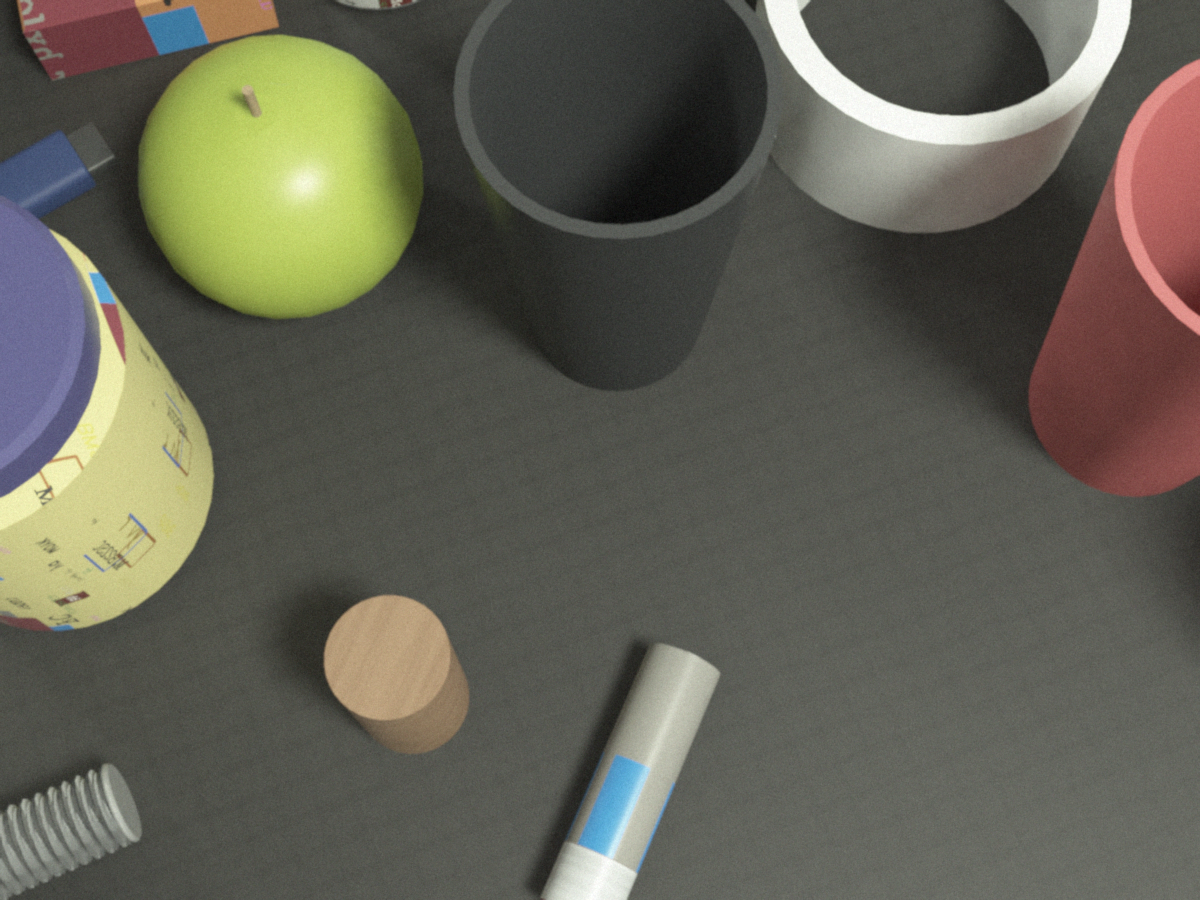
object width the cylinder at (397, 673) (cm) ... 2.6
3D dist the cylinder at (397, 673) to the plug at (55, 169) (cm) ... 18.0
